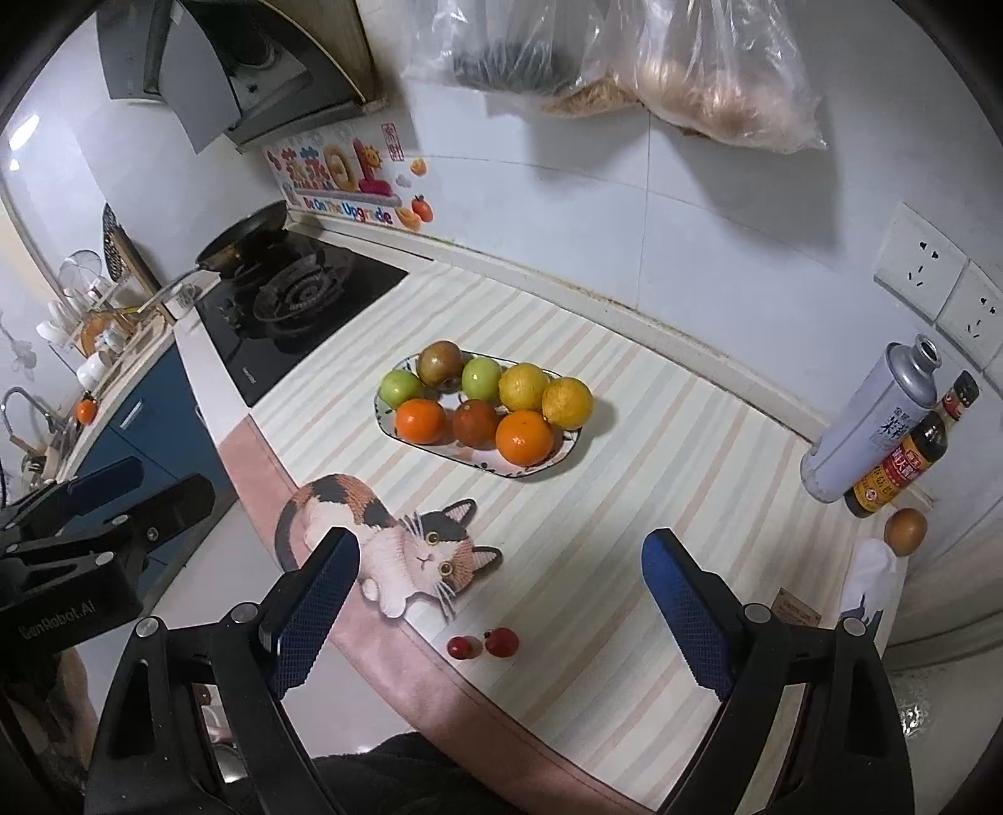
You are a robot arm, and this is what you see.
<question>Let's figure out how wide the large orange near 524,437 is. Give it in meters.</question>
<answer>0.06 meters.</answer>
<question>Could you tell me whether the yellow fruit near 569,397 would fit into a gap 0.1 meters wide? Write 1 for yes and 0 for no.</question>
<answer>1</answer>
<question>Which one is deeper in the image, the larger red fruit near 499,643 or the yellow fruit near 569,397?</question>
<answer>The yellow fruit.</answer>
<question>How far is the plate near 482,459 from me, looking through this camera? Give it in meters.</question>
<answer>0.45 meters.</answer>
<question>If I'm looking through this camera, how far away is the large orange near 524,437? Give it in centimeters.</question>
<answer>41 centimeters.</answer>
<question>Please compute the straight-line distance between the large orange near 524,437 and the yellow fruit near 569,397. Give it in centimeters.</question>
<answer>6 centimeters.</answer>
